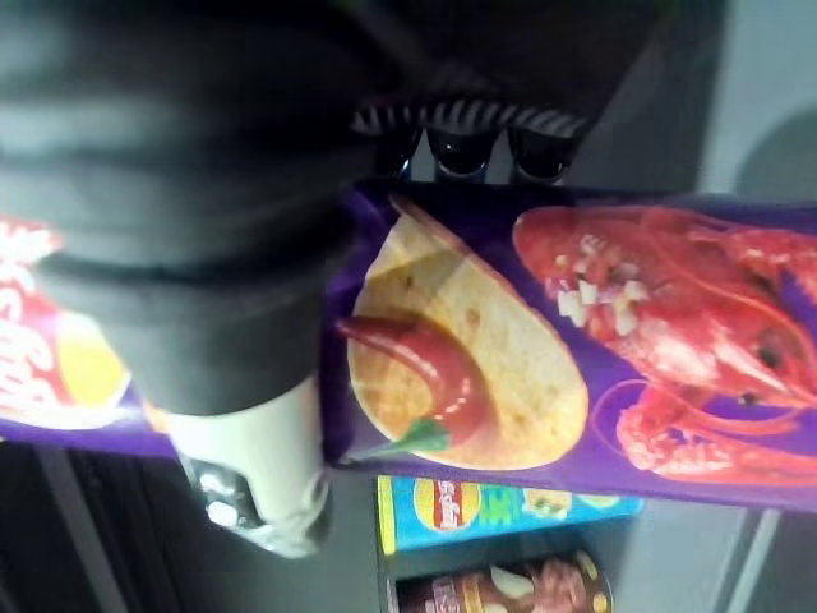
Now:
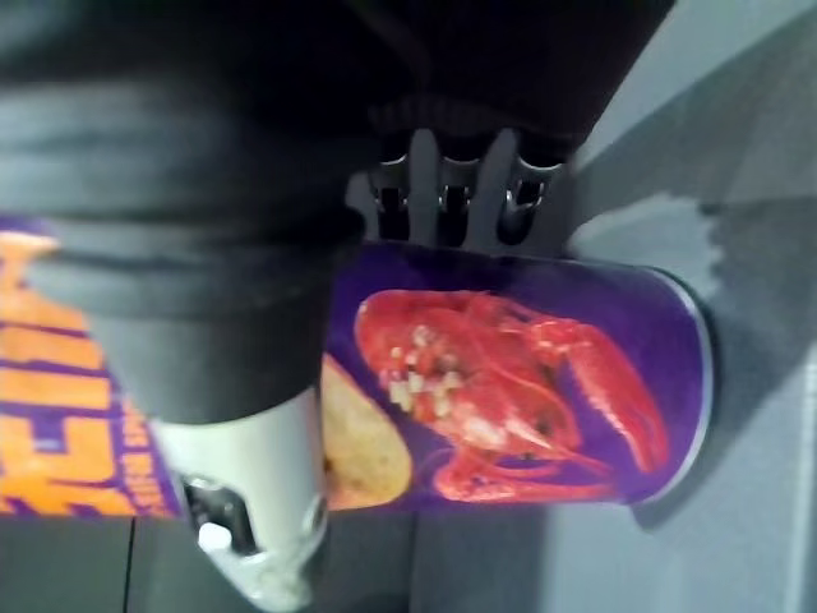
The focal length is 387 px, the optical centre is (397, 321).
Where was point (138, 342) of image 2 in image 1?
on the gripper
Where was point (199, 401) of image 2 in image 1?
on the gripper
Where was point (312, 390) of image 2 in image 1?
on the gripper
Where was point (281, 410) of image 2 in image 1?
on the gripper
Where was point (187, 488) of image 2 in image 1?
on the gripper
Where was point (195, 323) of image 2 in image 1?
on the gripper
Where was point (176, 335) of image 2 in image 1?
on the gripper
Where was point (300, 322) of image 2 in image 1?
on the gripper
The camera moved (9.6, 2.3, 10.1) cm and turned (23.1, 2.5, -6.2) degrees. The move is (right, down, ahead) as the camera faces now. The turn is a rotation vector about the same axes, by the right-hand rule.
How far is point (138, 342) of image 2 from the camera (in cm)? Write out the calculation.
Same point in image 1: it moves with the camera, so can't triangulate
Depth ≈ 4.9 cm
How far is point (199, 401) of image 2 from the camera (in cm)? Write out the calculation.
Same point in image 1: it moves with the camera, so can't triangulate
Depth ≈ 5.5 cm
